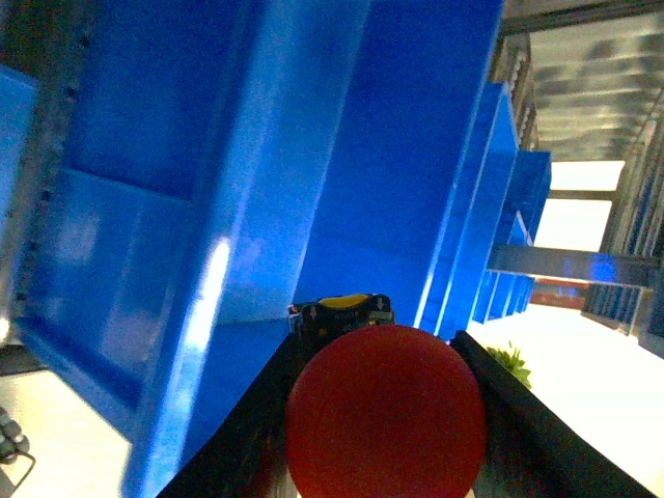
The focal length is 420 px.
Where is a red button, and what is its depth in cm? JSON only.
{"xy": [385, 415], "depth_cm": 6.9}
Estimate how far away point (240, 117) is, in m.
0.171
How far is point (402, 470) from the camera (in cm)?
6.7
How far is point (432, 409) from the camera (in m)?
0.069
